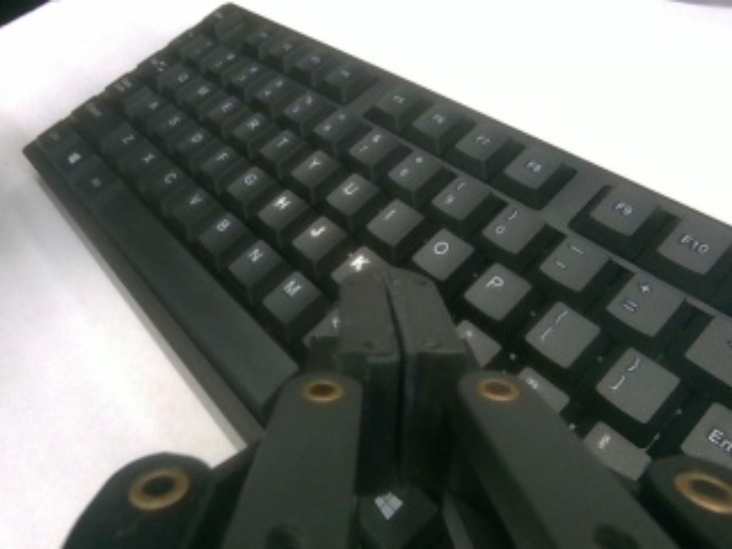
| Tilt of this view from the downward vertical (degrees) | 34 |
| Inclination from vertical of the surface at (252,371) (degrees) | 85 |
